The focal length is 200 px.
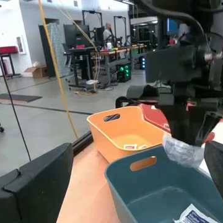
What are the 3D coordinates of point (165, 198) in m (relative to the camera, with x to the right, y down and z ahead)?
(0.087, 0.142, 0.321)

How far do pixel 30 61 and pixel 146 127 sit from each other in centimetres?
497.4

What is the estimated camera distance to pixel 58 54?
4.139 m

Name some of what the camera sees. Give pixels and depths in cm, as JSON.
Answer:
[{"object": "yellow bin", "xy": [126, 134], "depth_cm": 54.1}]

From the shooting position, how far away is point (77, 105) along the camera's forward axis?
9.548ft

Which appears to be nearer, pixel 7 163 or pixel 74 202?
pixel 74 202

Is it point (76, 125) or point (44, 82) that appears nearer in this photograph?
point (76, 125)

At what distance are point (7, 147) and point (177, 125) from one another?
2.116 m

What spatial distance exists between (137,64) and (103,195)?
4541mm

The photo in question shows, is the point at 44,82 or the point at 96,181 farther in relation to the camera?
the point at 44,82

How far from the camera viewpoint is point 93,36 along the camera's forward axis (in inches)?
156.97

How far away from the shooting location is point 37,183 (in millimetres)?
71

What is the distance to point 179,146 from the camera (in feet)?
0.774

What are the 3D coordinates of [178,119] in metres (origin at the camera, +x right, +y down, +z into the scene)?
(0.080, 0.009, 0.235)

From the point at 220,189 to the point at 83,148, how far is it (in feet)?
1.518

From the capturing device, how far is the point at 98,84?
12.950 ft

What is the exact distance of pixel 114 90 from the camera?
356.3 cm

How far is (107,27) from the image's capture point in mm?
4154
